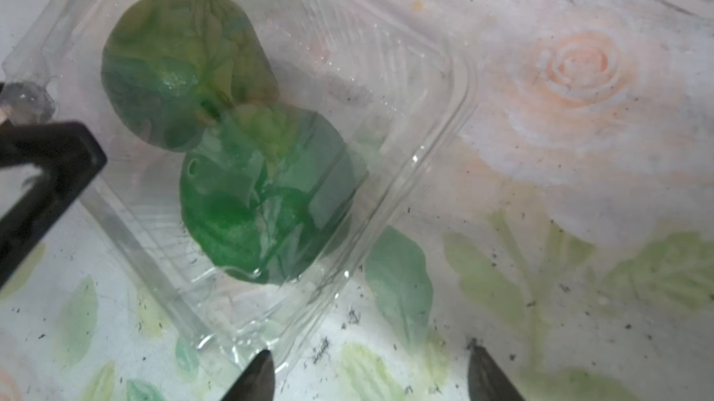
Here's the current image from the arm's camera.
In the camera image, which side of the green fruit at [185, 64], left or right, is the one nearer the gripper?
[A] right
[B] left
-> A
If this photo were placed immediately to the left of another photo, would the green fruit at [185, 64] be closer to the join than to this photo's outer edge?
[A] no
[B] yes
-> A
